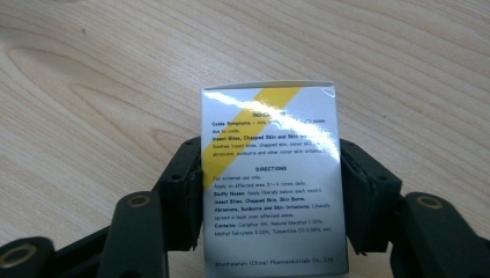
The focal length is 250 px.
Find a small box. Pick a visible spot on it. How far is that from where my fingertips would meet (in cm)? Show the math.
Where the fingertips would meet: at (264, 153), depth ≈ 11.2 cm
Small box: at (274, 228), depth ≈ 7.9 cm
Ahead = object depth - fingertip depth = 7.9 - 11.2 = -3.3 cm
Right of the fingertips ≈ 0.1 cm
Down from the fingertips ≈ 2.2 cm
Distance = sqrt(ahead^2 + right^2 + down^2) = sqrt((-3.3)^2 + 0.1^2 + 2.2^2) = 4.0 cm
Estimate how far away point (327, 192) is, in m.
0.08
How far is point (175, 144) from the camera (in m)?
0.12
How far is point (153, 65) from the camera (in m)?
0.13
